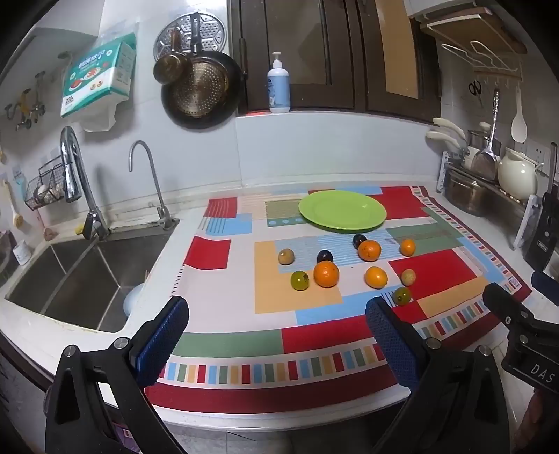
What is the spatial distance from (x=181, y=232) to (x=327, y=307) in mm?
378

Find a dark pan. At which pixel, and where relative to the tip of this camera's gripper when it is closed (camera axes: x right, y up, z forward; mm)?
(202, 87), offset (-180, 398, 276)

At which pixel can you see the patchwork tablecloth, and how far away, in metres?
(223, 343), 0.238 metres

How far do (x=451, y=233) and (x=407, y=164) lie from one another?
12.00 inches

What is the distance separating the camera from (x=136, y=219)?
0.583 meters

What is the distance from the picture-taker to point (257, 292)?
0.313m

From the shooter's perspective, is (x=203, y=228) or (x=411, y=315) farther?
(x=203, y=228)

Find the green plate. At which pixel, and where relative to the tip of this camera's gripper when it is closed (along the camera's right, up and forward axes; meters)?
(342, 210), offset (0.165, 0.101, 0.386)

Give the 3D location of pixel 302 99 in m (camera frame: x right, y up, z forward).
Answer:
(0.076, 0.406, 0.538)

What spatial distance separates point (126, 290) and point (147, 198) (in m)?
0.321

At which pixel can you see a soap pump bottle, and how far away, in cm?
(278, 85), 46.3 cm

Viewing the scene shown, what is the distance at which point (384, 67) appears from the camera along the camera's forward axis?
0.470m

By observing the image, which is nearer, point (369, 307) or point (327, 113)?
point (369, 307)

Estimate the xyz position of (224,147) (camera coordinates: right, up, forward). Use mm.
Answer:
(-144, 244, 540)

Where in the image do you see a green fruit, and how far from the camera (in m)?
(300,280), 0.303 m

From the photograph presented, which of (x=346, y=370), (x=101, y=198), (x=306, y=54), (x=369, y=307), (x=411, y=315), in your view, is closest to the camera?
(x=369, y=307)

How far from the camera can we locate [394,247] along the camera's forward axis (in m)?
0.380

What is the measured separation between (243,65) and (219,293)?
1.921 ft

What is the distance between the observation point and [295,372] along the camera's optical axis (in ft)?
0.663

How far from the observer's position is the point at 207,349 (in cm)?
23.1

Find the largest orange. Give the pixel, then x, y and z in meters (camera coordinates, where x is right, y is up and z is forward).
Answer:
[326,274], at (0.071, -0.054, 0.297)

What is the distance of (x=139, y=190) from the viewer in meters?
0.573

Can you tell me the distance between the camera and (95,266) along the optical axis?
0.501 metres
